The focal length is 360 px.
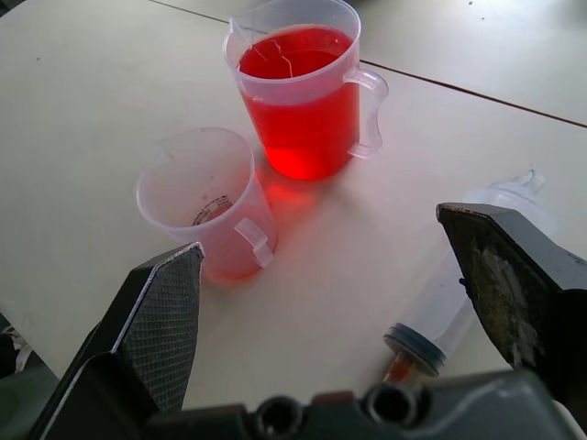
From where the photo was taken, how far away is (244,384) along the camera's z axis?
220 millimetres

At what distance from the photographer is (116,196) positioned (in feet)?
1.061

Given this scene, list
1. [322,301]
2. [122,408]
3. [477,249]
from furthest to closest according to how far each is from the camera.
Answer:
[322,301], [477,249], [122,408]

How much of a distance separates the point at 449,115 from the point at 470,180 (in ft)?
0.216

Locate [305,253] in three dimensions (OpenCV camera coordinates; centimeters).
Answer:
(1.2, 2.4, 25.8)

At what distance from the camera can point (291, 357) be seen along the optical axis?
0.736ft

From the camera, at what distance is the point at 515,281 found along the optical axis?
68 millimetres

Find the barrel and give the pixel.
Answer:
(440,313)

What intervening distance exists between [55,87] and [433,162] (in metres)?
0.420

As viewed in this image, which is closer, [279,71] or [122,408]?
[122,408]

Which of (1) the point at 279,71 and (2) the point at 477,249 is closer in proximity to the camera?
(2) the point at 477,249

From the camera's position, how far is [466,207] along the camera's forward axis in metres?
0.091

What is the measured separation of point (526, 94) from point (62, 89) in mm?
474

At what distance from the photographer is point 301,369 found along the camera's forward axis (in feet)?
0.722

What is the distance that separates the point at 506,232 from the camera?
0.071 m

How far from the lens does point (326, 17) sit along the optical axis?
9.69 inches

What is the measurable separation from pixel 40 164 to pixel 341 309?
0.325 metres

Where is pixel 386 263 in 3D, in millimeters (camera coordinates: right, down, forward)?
(67, 30, 247)
